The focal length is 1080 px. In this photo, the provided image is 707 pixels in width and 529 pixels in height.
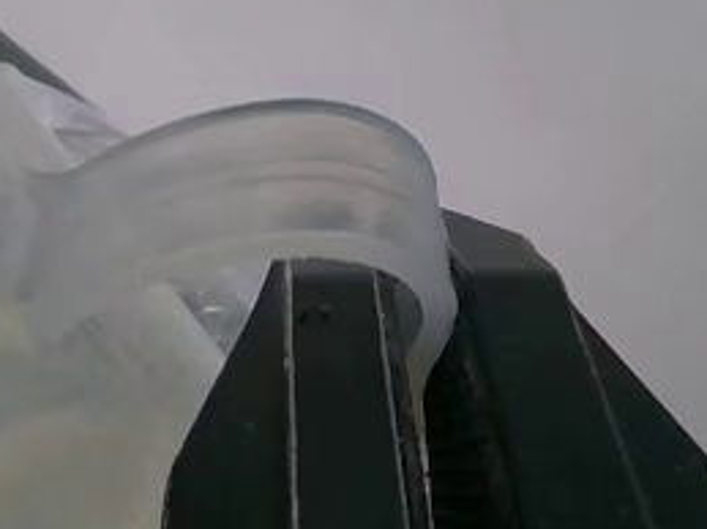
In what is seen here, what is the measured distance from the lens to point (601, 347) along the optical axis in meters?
0.075

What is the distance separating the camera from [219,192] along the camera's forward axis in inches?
3.57

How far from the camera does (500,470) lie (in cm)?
6.6

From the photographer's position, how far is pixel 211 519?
6.3 cm

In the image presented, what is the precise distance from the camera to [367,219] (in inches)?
3.38

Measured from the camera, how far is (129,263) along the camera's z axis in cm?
9.1

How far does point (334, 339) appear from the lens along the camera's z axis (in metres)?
0.073

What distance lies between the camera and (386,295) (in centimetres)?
7.8

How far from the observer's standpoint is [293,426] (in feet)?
0.217
